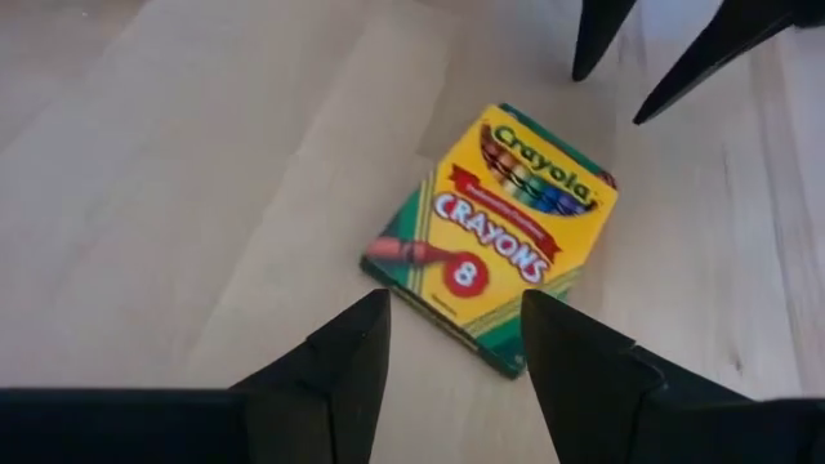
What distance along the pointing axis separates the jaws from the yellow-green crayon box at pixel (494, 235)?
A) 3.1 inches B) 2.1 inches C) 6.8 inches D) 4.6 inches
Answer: B
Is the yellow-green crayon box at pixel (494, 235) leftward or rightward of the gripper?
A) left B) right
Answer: B
